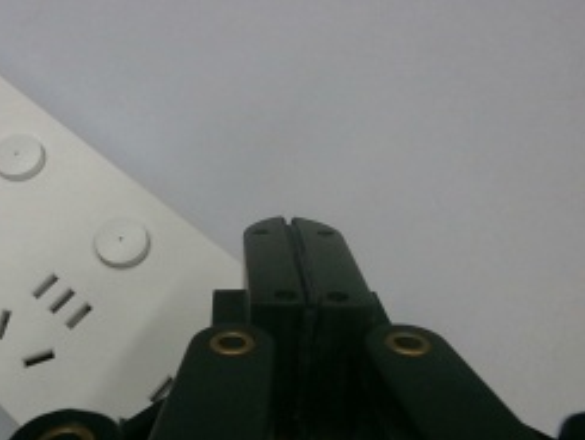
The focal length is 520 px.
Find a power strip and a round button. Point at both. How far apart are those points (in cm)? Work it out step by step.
Power strip: pixel (56, 278), depth: about 13.8 cm
Round button: pixel (122, 235), depth: about 14.2 cm
Gap in the image plane: about 2.1 cm
Depth gap = 14.2 - 13.8 = 0.4 cm
Total distance = sqrt(gap in the image plane^2 + depth gap^2) = sqrt(2.1^2 + 0.4^2) = 2.1 cm
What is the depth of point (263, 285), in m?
0.089
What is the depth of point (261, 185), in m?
0.187
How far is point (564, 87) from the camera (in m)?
0.211
